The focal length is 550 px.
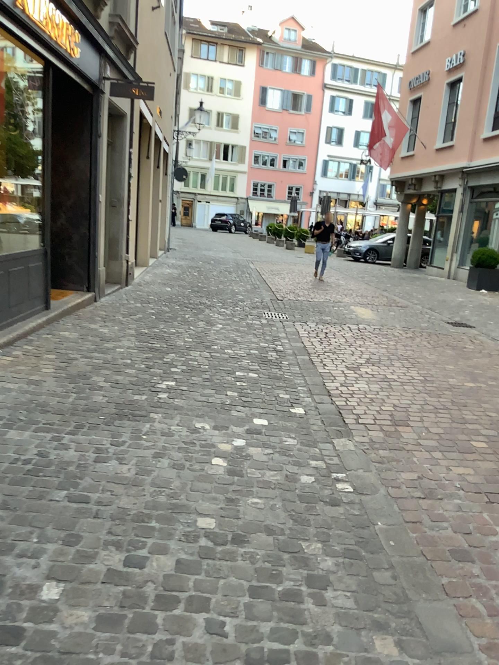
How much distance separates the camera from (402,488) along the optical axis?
115 inches

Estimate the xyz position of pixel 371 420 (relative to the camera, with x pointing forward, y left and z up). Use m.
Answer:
(3.86, -0.86, -0.67)

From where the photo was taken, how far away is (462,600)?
2053 millimetres

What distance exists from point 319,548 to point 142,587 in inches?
30.2

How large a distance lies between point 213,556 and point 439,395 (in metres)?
2.86

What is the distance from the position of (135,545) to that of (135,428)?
3.99 feet

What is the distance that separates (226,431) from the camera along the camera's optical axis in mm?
3453

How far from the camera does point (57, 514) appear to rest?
2.32m

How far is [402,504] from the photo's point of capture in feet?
9.02

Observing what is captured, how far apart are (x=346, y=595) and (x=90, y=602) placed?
0.91 metres

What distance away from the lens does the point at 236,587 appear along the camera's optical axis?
6.55ft

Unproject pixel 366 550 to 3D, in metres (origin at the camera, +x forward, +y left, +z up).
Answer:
(2.32, -0.50, -0.95)

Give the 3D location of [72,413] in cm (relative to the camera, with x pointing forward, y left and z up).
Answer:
(345, 110, -55)

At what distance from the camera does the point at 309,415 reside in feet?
12.8

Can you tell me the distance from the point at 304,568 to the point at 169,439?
132 centimetres

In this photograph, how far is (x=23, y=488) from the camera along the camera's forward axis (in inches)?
98.0

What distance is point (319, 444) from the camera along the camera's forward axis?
11.2ft

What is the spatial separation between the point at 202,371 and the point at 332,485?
6.66 feet
